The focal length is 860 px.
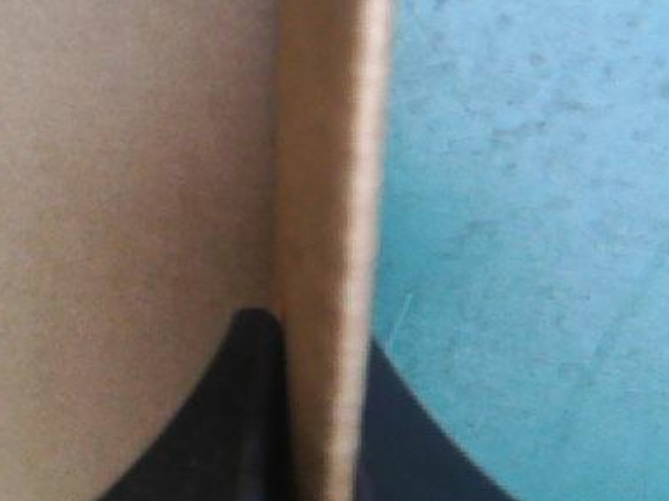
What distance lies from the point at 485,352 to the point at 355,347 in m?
0.100

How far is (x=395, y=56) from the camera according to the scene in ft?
0.573

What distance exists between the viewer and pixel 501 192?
18.2 centimetres

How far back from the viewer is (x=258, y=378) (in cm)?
9.9

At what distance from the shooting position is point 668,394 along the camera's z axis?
0.192 meters

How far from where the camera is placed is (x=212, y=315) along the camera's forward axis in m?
0.179

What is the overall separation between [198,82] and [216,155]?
15mm

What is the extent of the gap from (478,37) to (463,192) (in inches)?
1.27

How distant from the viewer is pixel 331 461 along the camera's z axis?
89 millimetres

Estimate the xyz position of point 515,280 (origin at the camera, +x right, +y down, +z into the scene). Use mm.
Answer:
(38, 6, 186)

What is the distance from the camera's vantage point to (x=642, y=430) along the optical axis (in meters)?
0.194

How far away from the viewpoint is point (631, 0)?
6.89 inches

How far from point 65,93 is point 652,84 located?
11.9cm

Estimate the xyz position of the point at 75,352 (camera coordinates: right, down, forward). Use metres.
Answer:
(-0.054, 0.021, 0.180)

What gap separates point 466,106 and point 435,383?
0.059 m

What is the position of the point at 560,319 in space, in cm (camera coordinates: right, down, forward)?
(4.7, 1.4, 18.8)

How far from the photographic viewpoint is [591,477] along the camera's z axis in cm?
19.5
